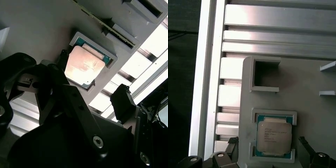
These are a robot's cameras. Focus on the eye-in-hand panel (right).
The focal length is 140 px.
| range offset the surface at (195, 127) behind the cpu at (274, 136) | 3.0 cm |
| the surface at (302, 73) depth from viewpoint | 18.9 cm |
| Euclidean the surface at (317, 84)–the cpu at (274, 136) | 9.3 cm |
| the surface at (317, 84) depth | 18.7 cm |
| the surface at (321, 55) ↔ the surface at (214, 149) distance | 20.4 cm |
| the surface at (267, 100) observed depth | 19.1 cm |
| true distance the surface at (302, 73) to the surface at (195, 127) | 16.9 cm |
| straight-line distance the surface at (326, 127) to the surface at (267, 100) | 8.9 cm |
